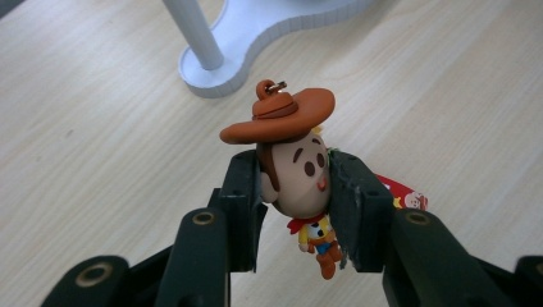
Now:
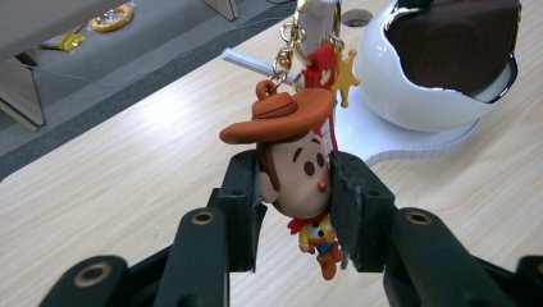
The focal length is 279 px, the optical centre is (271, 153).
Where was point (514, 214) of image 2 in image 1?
[419, 67]
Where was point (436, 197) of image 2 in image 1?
[340, 64]
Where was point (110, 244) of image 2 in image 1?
out of view
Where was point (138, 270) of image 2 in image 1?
on the gripper
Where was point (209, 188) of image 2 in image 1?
[94, 98]
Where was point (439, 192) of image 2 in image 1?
[344, 57]
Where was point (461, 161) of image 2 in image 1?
[369, 21]
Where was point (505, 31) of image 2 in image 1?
out of view
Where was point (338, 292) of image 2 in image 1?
hidden
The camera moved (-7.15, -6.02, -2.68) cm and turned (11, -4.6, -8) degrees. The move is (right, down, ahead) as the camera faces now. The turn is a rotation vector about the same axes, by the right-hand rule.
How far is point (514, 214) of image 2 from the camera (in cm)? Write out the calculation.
In image 1: (419, 67)
Lens distortion: small
Corrected for the turn = (419, 67) rotated by (-11, 4.6, 8) degrees = (451, 143)
Parallax in y = 143 − 214 = -71 px
Pixels from centre = 143 − 153 = -10 px
Depth = (focal length × move down − pixels from centre × move ahead) / parallax = (279 × (-6.02) − (-10) × (-2.68)) / (-71) = (-1679.58 − 26.8) / (-71) = -1706.38 / (-71) = 24.0 cm
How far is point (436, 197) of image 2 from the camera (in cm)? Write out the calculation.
In image 1: (340, 64)
Lens distortion: small
Corrected for the turn = (340, 64) rotated by (-11, 4.6, 8) degrees = (369, 130)
Parallax in x = 369 − 436 = -67 px
Pixels from centre = 369 − 271 = 98 px
Depth = (focal length × move right − pixels from centre × move ahead) / parallax = (279 × (-7.15) − 98 × (-2.68)) / (-67) = (-1994.85 − (-262.64)) / (-67) = -1732.21 / (-67) = 25.9 cm
